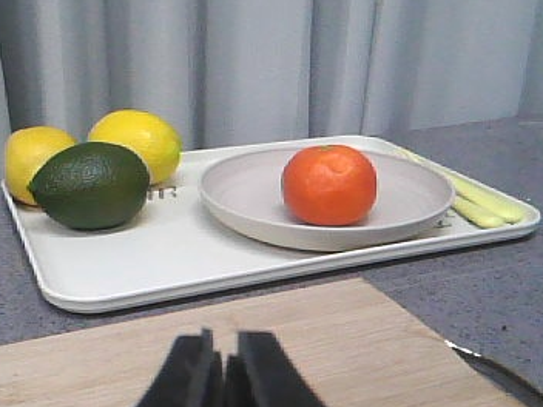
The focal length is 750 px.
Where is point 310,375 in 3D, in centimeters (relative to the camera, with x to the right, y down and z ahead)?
(1.9, 8.3, 36.7)

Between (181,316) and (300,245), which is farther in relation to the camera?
(300,245)

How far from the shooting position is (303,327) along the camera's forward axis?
1.345ft

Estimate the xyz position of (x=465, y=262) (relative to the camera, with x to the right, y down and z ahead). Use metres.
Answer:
(0.133, 0.041, 0.535)

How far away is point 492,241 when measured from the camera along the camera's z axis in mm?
561

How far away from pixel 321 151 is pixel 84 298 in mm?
215

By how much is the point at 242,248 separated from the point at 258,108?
28.0 cm

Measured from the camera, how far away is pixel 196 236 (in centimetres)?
55.6

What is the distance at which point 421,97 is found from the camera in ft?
2.961

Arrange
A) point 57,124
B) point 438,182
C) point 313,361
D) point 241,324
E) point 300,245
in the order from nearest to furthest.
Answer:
point 313,361
point 241,324
point 300,245
point 438,182
point 57,124

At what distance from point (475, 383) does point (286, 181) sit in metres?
0.239

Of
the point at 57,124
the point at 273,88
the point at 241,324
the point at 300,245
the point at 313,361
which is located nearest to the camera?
the point at 313,361

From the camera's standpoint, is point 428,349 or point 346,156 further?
point 346,156

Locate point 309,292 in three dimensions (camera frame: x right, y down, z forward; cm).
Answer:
(2.2, 5.3, 45.0)

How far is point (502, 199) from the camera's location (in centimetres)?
62.2

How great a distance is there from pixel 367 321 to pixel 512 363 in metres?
0.078

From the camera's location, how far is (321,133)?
847 mm

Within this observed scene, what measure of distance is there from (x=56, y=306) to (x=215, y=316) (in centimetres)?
9.8

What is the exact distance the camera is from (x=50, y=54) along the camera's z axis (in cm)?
67.1

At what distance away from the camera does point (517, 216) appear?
0.597 metres

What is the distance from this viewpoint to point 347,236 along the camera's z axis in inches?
20.02

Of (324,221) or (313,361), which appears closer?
(313,361)

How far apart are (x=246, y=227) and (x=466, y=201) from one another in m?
0.196
